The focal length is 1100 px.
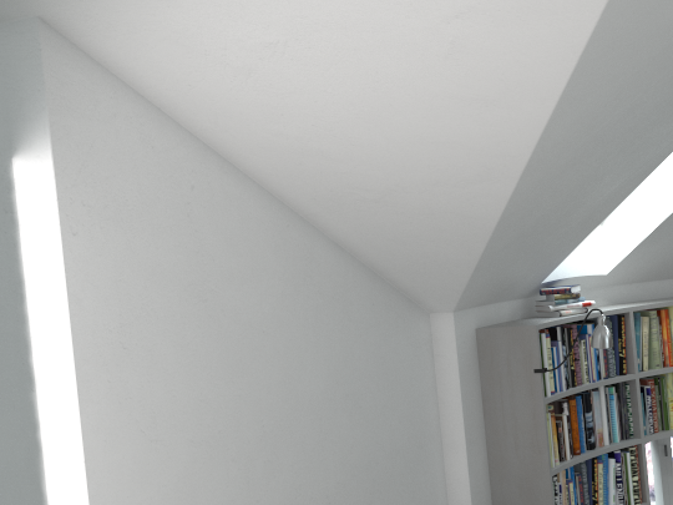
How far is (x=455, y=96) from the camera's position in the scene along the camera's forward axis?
11.7ft

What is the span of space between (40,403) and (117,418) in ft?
0.79

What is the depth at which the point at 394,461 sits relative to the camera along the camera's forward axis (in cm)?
518

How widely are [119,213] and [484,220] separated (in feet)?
5.07

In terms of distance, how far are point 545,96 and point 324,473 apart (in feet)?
6.37

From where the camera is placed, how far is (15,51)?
3.45m

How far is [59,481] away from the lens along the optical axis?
135 inches

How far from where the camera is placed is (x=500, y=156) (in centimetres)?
392

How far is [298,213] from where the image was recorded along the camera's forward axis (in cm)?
462

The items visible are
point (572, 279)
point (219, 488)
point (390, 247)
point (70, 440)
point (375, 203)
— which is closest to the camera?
point (70, 440)

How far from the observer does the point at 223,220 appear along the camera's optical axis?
4142mm

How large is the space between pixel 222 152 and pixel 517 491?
2.68 metres

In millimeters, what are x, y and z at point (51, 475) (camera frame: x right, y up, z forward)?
(-873, -687, 3455)

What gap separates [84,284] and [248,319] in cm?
89

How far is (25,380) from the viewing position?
349 centimetres

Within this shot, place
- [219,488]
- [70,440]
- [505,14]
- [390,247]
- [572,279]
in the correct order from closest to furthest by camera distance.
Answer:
[505,14] → [70,440] → [219,488] → [390,247] → [572,279]

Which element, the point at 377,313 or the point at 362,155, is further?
the point at 377,313

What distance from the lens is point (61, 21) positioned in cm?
342

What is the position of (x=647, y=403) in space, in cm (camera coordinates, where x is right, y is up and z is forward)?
(184, -89, 642)

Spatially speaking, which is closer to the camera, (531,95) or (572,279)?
(531,95)

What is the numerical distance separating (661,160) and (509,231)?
1167mm

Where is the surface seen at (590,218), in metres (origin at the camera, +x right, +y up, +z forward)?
(1.31, 0.17, 5.64)

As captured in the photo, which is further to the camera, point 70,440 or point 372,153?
point 372,153
